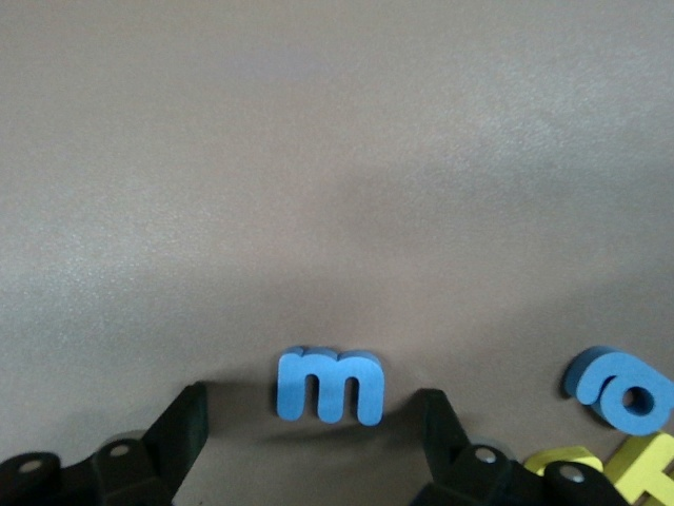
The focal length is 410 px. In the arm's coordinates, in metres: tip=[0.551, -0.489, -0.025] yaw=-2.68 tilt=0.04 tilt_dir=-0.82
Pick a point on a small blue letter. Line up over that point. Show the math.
Small blue letter: pixel (329, 387)
Where the gripper would land: (314, 411)
Error right in the picture: about 0.007 m
Error up in the picture: about 0.019 m
Picture right, in the arm's axes = (cos(yaw), sin(yaw)) = (cos(-2.68), sin(-2.68)) = (-0.895, -0.445)
Picture up, in the arm's axes = (-sin(yaw), cos(yaw)) = (0.445, -0.895)
Move = error right * picture right + error up * picture up = 0.007 * (-0.895, -0.445) + 0.019 * (0.445, -0.895) = (0.002, -0.020) m
Goal = tip + move = (0.551, -0.489) + (0.002, -0.020) = (0.553, -0.509) m
Distance to move = sqrt(0.002^2 + (-0.020)^2) = 0.02010 m
Lined up already (within 0.02 m)? 0.02010 >= 0.02, so no
